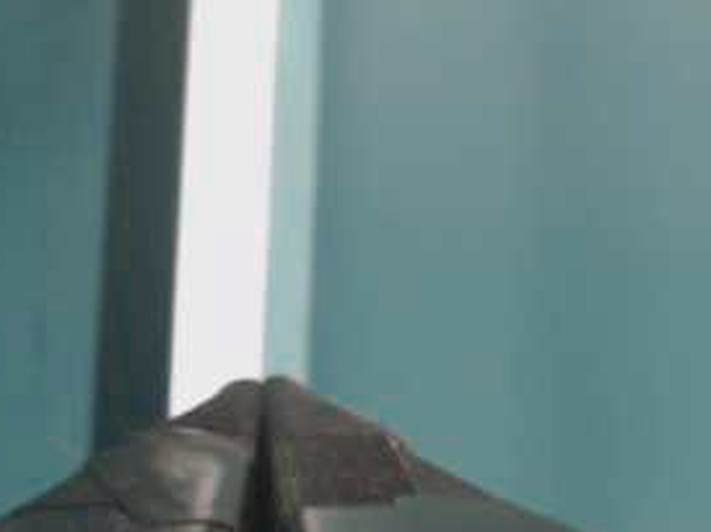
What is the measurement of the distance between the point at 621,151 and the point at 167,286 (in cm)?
9.7

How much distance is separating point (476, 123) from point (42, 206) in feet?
0.293

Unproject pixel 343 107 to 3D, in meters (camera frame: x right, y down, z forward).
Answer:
(-0.002, -0.032, 0.338)

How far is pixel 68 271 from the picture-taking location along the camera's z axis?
0.324m

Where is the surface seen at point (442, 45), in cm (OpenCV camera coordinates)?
(1.8, -4.5, 34.3)

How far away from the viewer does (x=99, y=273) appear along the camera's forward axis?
0.325 m

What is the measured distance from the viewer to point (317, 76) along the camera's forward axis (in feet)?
1.111

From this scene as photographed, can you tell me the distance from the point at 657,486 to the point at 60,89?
0.469 feet

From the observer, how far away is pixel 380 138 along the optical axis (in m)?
0.338

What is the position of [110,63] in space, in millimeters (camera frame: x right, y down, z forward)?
(-49, -41, 333)

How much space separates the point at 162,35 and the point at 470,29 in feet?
0.209

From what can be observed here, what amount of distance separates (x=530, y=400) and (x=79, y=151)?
0.338 feet

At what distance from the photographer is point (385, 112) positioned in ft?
1.112

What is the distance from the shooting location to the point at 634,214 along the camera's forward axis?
1.116ft

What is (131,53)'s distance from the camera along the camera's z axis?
1.093 ft

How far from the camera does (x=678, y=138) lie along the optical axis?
34.4 cm

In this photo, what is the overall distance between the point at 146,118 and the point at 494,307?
7.9 centimetres

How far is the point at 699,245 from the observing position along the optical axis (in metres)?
0.340
